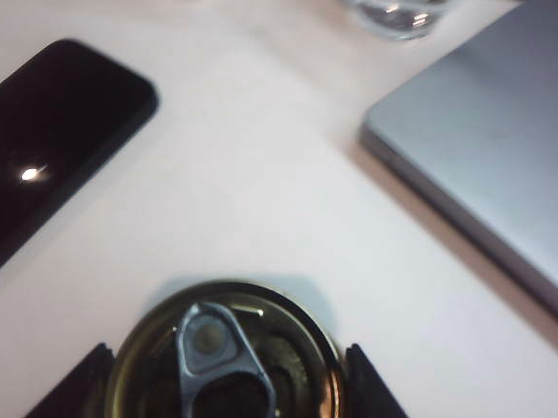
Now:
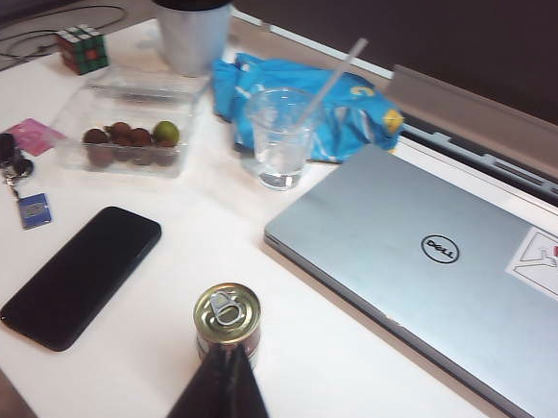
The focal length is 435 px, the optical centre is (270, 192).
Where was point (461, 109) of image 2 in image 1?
out of view
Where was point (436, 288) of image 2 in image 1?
out of view
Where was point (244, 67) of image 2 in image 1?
out of view
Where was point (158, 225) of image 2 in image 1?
[152, 86]
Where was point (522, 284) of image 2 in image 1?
out of view
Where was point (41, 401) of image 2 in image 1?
out of view
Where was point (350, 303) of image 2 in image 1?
[537, 305]
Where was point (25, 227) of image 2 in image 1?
out of view
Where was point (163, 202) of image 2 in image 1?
[171, 42]
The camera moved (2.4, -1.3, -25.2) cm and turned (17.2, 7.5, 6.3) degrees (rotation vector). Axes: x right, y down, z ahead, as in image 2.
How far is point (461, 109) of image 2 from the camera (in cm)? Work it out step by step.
Same point in image 1: out of view, so can't triangulate
Depth ~ 67.7 cm
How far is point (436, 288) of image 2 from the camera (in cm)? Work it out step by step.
Same point in image 1: out of view, so can't triangulate
Depth ~ 44.0 cm
